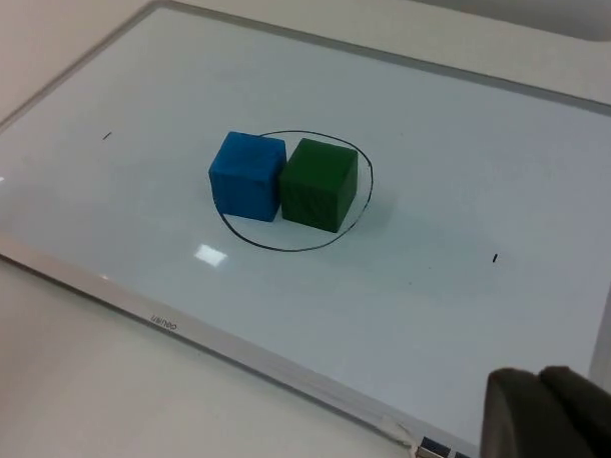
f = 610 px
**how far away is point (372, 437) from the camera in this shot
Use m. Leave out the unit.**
0.386

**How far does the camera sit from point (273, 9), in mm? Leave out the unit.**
754

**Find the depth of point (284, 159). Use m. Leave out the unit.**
0.504

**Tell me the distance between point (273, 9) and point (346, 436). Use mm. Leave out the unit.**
546

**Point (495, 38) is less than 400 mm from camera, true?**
No.

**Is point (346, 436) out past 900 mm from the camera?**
No.

